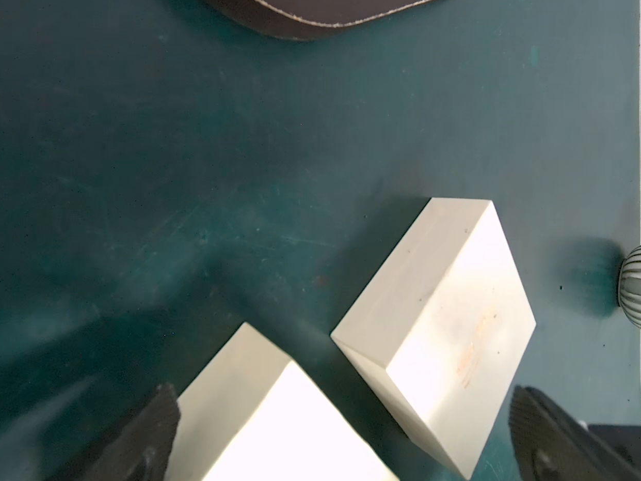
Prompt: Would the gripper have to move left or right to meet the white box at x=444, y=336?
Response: right

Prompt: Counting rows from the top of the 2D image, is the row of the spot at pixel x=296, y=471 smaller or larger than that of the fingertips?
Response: larger

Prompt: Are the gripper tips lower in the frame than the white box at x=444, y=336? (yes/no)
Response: yes

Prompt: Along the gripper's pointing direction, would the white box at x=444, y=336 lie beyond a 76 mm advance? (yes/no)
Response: no

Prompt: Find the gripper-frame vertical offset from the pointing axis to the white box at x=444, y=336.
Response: 21 mm down

